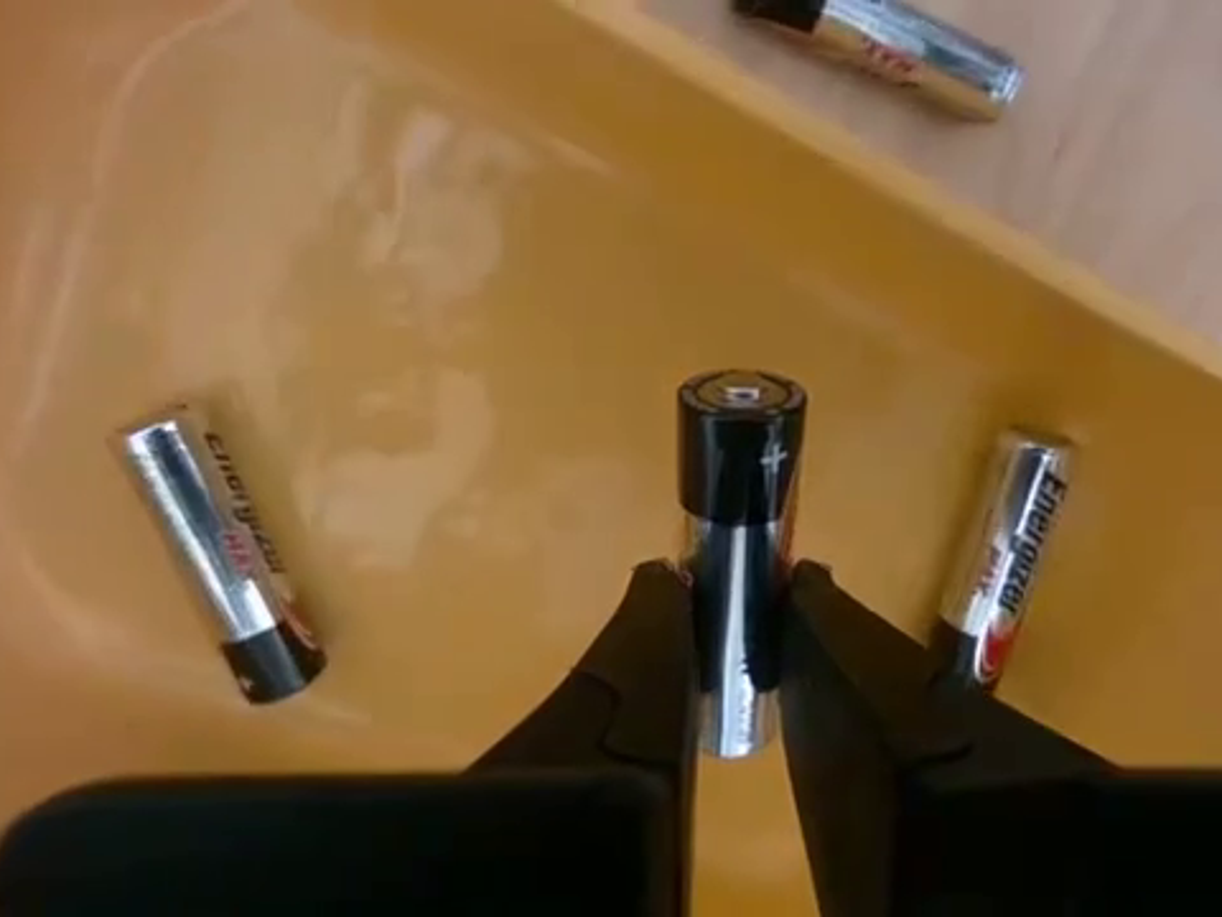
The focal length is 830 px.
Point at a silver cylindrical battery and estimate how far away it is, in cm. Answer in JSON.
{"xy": [739, 403], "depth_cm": 9.2}
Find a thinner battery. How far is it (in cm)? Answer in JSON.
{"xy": [1027, 482], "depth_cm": 14.2}
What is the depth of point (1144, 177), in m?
0.14
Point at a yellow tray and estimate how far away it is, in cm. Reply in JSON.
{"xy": [406, 225], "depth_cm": 12.7}
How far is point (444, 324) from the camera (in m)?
0.13
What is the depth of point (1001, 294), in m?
0.14
